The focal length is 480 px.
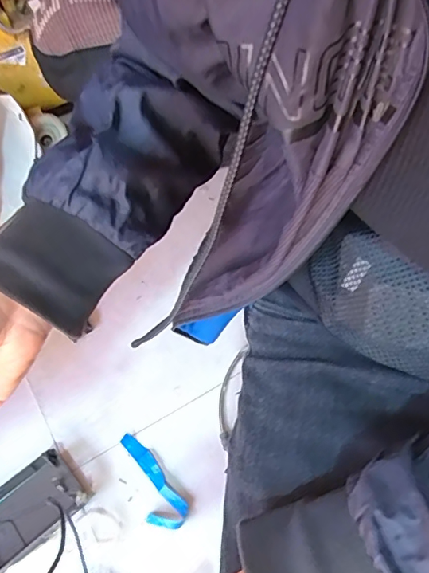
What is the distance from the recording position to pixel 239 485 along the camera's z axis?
0.36 m

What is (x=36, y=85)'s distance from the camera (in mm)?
1055

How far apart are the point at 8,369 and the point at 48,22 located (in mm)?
753

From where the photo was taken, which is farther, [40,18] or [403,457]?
[40,18]

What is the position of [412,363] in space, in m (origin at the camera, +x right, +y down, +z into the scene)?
(0.133, 0.052, 0.328)

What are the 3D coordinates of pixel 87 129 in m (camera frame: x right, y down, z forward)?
(-0.094, -0.117, 0.359)

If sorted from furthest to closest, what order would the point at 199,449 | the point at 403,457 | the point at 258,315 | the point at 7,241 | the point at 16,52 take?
the point at 16,52 > the point at 199,449 > the point at 258,315 > the point at 7,241 > the point at 403,457

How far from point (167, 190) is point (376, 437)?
23.3cm

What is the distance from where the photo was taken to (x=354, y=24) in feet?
0.69

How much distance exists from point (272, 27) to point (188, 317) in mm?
343

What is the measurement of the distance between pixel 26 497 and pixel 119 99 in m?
0.63

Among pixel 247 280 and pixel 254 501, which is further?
pixel 247 280

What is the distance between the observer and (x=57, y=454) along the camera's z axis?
0.76m

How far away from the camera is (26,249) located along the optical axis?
308 millimetres

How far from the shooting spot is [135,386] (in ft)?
2.73

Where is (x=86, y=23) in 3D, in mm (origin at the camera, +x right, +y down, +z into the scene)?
(-226, -462, 849)

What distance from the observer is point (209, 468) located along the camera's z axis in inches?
29.80

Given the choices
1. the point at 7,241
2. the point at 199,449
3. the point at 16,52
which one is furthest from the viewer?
the point at 16,52

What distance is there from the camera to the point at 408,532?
248mm

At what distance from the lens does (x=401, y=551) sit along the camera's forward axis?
0.25 m

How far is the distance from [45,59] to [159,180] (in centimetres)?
67.0

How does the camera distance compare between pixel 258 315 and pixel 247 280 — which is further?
pixel 258 315

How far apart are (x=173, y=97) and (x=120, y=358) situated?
583 mm
